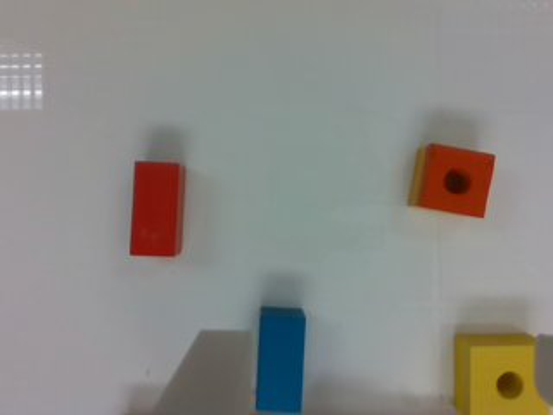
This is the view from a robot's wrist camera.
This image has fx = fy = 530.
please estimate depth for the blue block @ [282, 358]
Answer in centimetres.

The blue block @ [282, 358] sits about 33.4 centimetres away.

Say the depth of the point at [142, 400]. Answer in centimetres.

Maybe 36.3 centimetres.

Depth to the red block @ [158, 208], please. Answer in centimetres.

Depth: 33.4 centimetres.

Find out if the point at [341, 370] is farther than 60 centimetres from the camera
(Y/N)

N.

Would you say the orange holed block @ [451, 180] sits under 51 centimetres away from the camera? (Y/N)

Y.

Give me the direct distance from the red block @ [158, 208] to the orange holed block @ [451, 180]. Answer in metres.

Roughly 0.189 metres.

